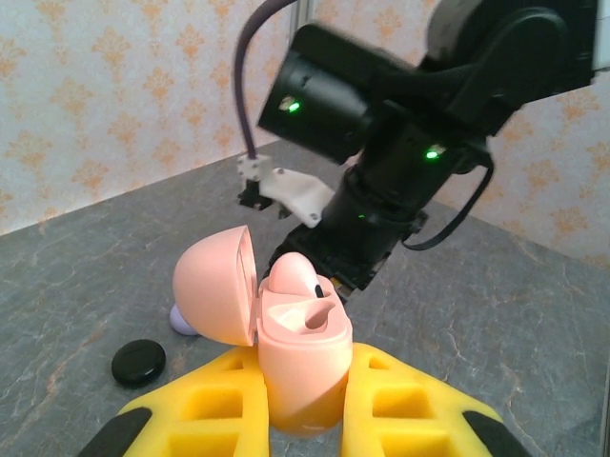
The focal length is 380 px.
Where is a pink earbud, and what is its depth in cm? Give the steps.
Position in the image: (293, 276)
Edge pixels: (270, 271), (317, 276)
Span in pixels = sqrt((317 - 270)**2 + (276 - 271)**2) = 47 px
Actual span ~ 1.2 cm
Depth = focal length * actual span / span in pixels = 380 * 1.2 / 47 = 9.7 cm
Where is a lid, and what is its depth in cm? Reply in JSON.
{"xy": [214, 275], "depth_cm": 7.2}
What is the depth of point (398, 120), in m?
0.218
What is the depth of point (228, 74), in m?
0.742
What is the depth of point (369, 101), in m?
0.207
